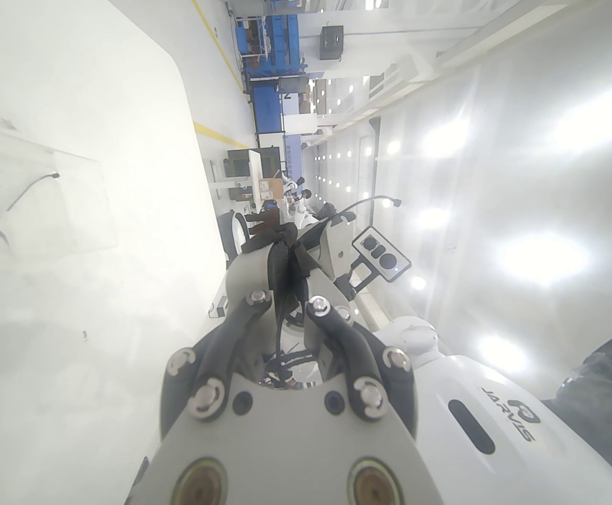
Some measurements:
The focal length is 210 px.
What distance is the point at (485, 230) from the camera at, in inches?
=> 137.3in
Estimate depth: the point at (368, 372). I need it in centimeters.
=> 6.5cm
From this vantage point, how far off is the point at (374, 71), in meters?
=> 4.839m
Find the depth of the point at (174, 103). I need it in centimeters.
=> 50.1cm
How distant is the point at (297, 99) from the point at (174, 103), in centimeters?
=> 666.3cm
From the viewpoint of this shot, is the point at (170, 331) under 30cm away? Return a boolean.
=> false
